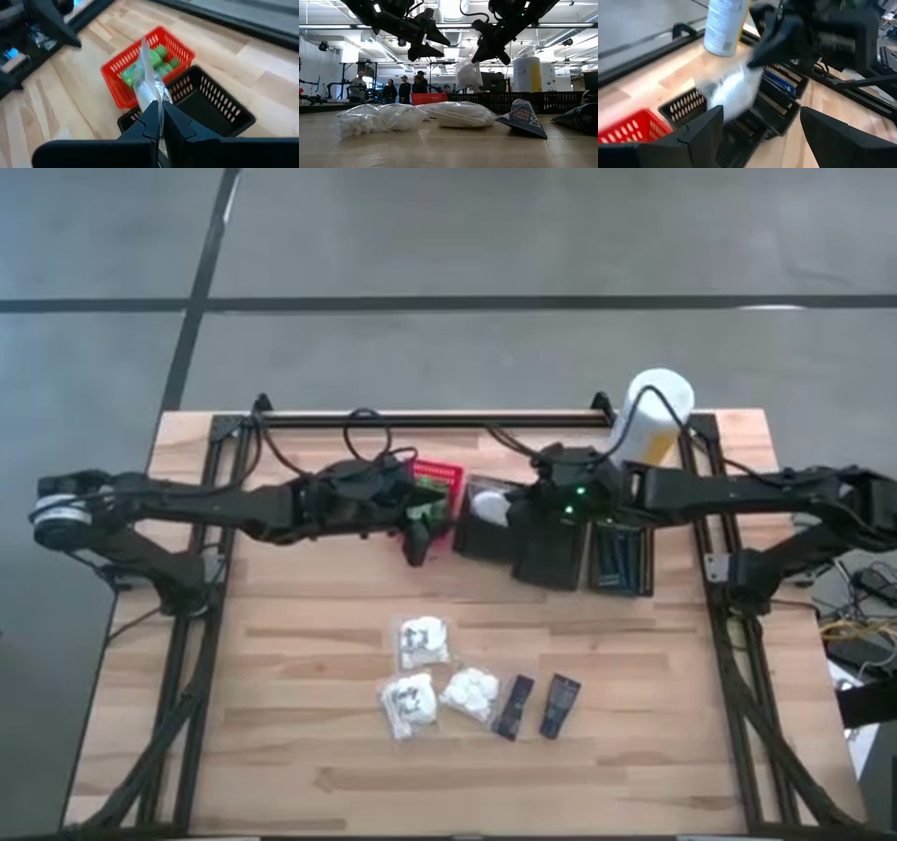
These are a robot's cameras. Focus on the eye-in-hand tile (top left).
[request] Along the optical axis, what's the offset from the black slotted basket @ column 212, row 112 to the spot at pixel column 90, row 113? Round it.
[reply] 9 centimetres
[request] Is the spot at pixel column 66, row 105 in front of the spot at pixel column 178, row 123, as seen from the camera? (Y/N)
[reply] N
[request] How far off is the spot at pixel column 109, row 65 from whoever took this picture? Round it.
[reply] 31 centimetres
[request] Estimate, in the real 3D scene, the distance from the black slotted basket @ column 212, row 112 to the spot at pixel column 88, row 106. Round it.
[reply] 26 centimetres
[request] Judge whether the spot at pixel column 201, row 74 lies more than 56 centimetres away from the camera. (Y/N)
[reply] N
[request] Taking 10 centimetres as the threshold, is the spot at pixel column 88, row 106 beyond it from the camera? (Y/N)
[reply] Y
